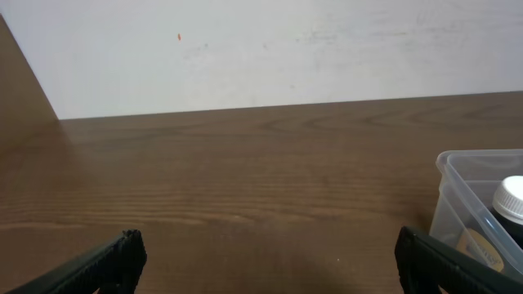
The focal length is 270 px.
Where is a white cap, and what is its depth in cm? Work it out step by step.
Position in the image: (507, 203)
Edge pixels: (507, 177), (507, 219)
Span in pixels = 219 - 177 = 42 px
Actual span ≈ 2.9 cm
Depth = focal length * actual span / span in pixels = 270 * 2.9 / 42 = 18.6 cm
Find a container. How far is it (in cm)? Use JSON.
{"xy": [466, 228], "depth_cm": 21.0}
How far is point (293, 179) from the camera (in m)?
0.390
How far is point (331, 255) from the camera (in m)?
0.279
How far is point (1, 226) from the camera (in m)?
0.355
